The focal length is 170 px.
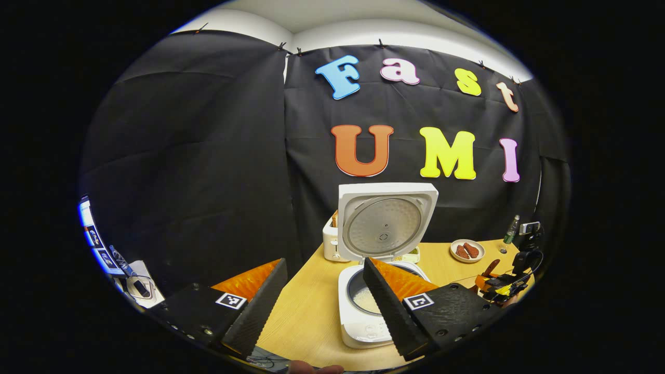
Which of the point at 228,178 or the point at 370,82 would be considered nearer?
the point at 228,178

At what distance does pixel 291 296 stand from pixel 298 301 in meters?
0.03

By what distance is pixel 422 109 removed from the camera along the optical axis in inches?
26.48

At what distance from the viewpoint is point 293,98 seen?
80.7cm

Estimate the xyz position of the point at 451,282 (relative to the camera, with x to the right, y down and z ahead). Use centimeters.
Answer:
(41.7, 36.9, 37.7)

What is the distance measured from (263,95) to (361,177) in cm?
72.4

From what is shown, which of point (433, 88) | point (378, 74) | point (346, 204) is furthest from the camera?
point (378, 74)

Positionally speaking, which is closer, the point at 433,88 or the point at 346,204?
the point at 346,204

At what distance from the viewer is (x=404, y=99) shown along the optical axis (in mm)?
690

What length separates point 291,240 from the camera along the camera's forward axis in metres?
0.93

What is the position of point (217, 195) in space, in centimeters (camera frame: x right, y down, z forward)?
(-48.6, 2.6, 58.1)

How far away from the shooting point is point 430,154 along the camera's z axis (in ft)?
2.33

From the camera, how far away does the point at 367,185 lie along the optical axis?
33.6 centimetres

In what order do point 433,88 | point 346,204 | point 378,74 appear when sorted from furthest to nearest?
point 378,74 > point 433,88 > point 346,204

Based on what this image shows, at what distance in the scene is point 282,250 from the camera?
87.4 centimetres

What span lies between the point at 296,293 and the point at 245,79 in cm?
104.9

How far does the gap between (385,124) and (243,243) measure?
3.203 ft

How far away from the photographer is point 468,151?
0.62 metres

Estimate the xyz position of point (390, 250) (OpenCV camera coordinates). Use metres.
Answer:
(0.155, 0.186, 0.399)

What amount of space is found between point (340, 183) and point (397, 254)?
54.4cm

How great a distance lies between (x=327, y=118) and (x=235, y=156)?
52.6 centimetres

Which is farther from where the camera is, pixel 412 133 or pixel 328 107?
pixel 328 107

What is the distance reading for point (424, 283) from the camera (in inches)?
3.24
